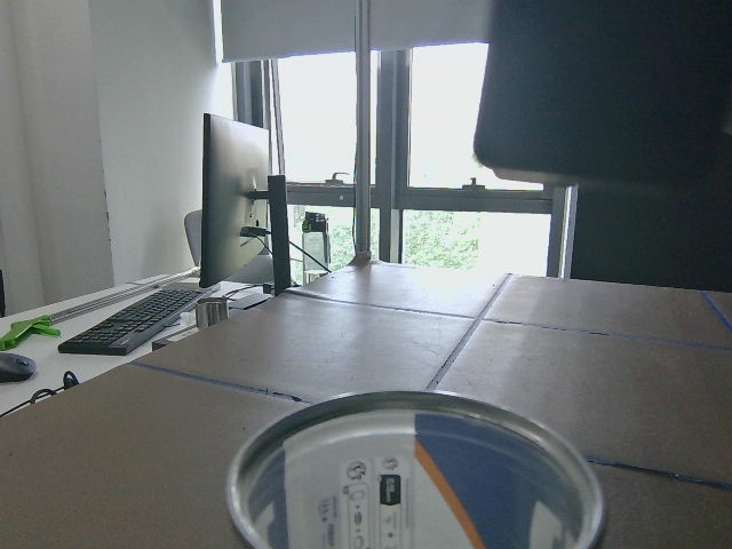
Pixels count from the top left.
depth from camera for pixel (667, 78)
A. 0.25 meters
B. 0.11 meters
B
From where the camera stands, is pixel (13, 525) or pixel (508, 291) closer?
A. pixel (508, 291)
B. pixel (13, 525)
B
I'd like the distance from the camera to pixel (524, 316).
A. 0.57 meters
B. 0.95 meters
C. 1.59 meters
B
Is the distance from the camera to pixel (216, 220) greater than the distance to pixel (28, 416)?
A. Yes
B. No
A
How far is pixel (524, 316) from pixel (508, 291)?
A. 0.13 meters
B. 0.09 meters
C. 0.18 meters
C
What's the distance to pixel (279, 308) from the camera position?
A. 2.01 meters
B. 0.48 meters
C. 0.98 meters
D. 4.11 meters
C
